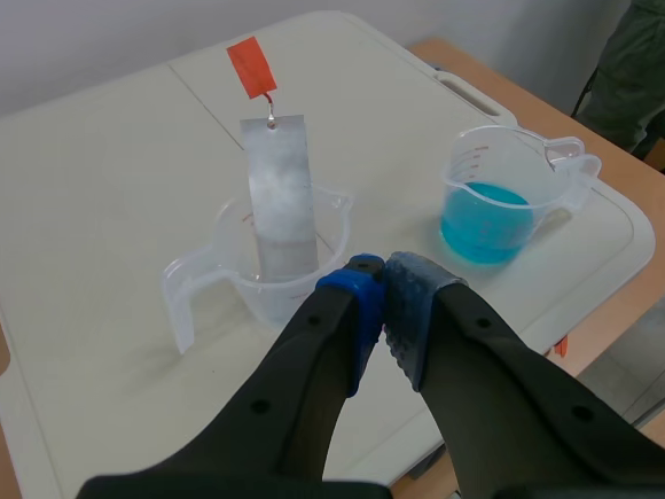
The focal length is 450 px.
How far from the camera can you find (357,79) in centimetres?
56.6

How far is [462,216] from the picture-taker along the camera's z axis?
35.6cm

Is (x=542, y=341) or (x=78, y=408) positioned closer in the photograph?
(x=78, y=408)

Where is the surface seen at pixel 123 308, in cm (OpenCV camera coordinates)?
(-17.0, 4.8, 36.9)

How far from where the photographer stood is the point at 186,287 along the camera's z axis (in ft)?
0.981

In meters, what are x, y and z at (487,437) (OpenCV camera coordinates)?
(0.028, 0.034, 0.080)

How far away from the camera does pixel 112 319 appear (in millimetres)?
362

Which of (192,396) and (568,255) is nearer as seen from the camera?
(192,396)

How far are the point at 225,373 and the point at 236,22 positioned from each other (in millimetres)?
633

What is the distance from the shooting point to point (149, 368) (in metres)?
0.336

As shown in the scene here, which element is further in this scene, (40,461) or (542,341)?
(542,341)

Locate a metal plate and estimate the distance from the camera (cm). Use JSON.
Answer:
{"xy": [281, 209], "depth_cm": 32.9}

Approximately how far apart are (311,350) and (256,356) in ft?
0.895

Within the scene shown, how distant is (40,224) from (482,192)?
41.2 cm

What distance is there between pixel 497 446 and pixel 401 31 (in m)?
1.042

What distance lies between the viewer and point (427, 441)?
0.988 ft

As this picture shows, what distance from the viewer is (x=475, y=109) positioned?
0.530 m

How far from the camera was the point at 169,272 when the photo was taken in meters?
0.298

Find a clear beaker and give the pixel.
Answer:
[274,277]
